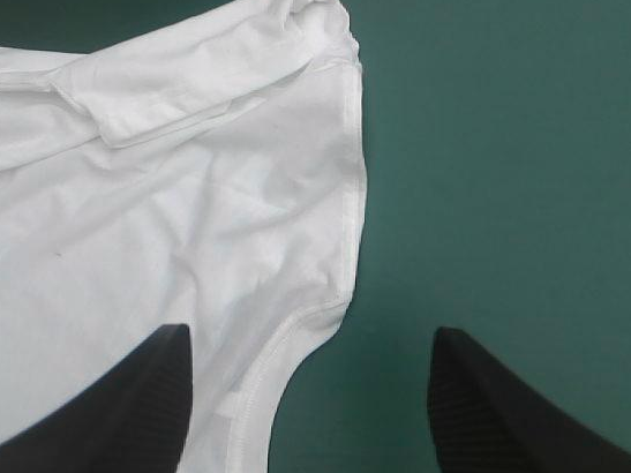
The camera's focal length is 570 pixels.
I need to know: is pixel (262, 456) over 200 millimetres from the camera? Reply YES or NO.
YES
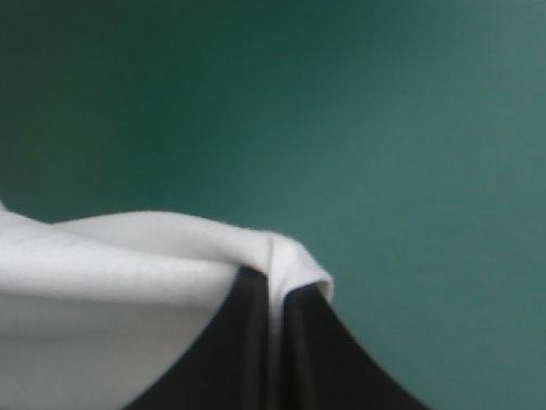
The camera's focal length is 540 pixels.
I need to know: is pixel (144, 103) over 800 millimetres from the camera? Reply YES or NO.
NO
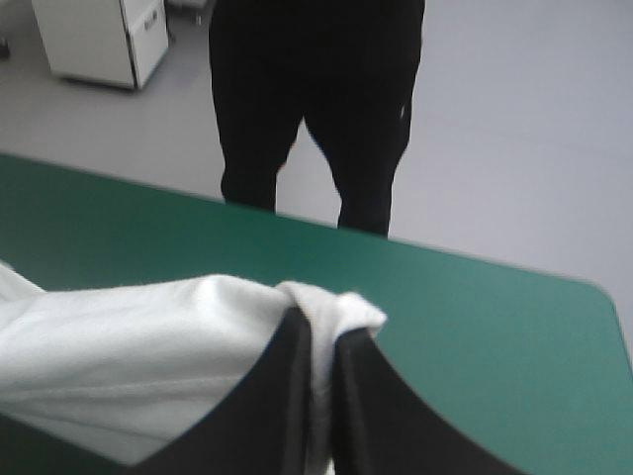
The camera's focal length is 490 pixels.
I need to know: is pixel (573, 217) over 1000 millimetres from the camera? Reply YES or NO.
YES
